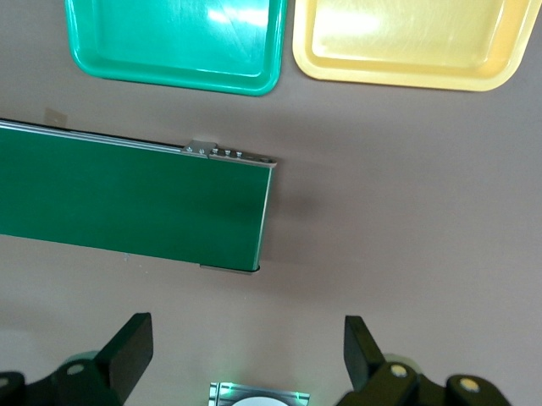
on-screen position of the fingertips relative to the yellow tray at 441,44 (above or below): below
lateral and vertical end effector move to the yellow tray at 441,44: 218 millimetres to the right and 226 millimetres up
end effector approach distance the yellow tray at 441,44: 256 millimetres
